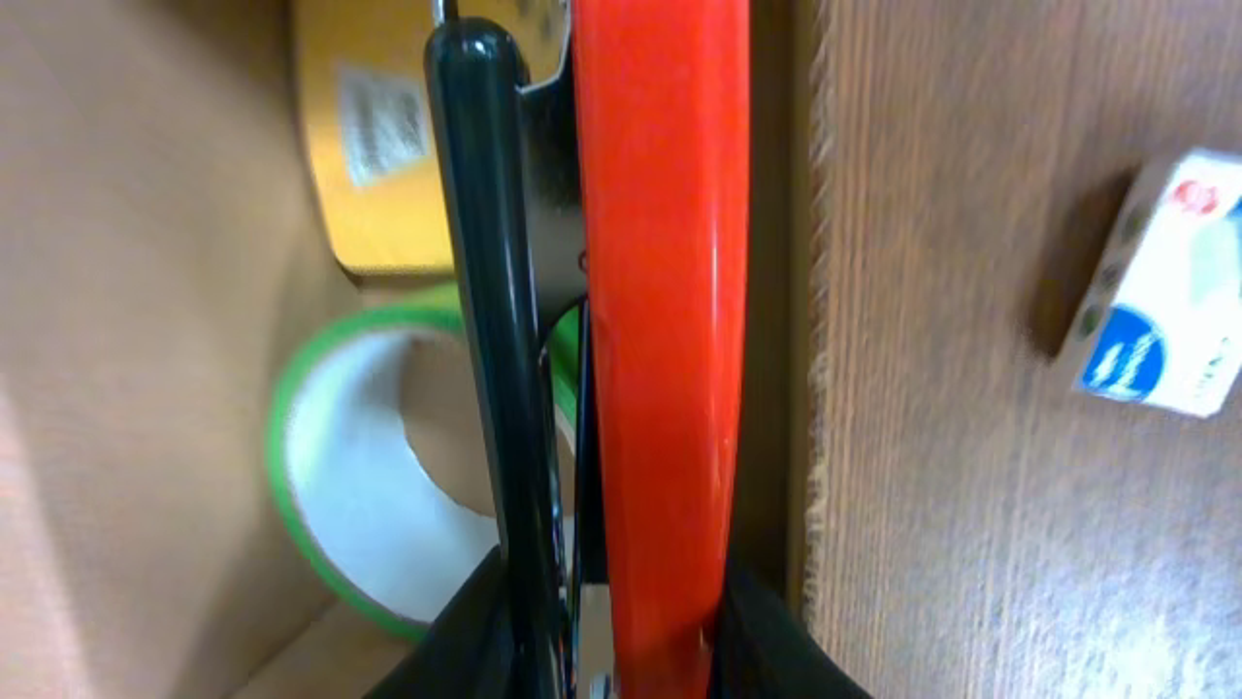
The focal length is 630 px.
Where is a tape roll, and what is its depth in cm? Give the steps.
Position in the image: (394, 542)
Opposite edges: (352, 317), (405, 633)
Apparent size = sqrt((405 - 352)^2 + (633 - 317)^2) = 320 px
Actual size ≈ 8.1 cm
Depth = focal length * actual size / apparent size = 630 * 8.1 / 320 = 15.9 cm
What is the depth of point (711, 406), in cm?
6.4
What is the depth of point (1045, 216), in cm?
14.9
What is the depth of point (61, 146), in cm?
11.4
